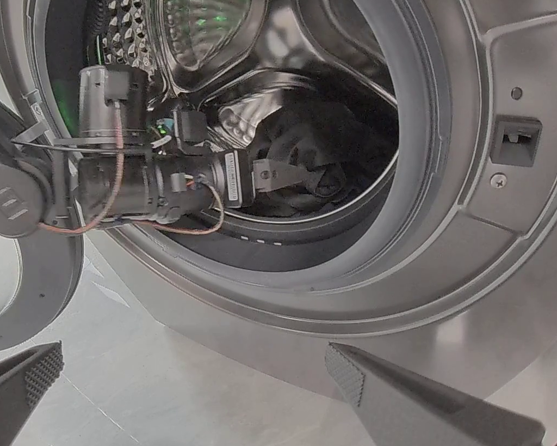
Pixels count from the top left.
Q1. how far the spot at (61,292) from the spot at (112,92)
Options: 54 cm | 32 cm
A1. 32 cm

Q2. Need depth of the spot at (401,257) from the camera.
Options: 19 cm | 9 cm
A2. 19 cm

Q3. Give me the range from the camera to the spot at (21,289).
Options: 14 cm | 28 cm | 7 cm | 4 cm
A3. 28 cm

Q4. Tell me which of the spot at (112,92) and the spot at (317,352) sits nearer to the lens.
Options: the spot at (317,352) | the spot at (112,92)
A4. the spot at (112,92)

Q5. How much distance separates the camera from the spot at (88,379)?
Options: 50 cm | 101 cm
A5. 50 cm

